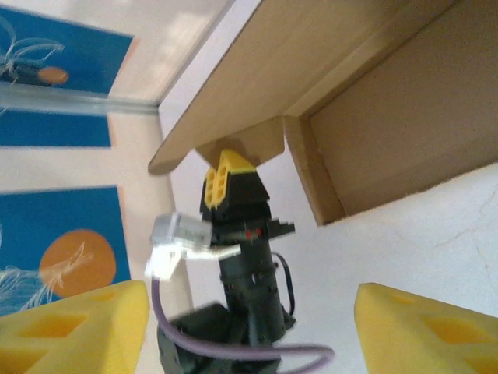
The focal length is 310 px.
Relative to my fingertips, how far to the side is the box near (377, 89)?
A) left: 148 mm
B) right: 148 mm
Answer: B
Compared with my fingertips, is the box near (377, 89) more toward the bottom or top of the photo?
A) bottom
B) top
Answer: B
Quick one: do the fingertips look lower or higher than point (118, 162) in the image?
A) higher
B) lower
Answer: B
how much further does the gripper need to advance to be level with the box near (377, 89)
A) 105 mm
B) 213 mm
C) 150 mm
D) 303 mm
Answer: D
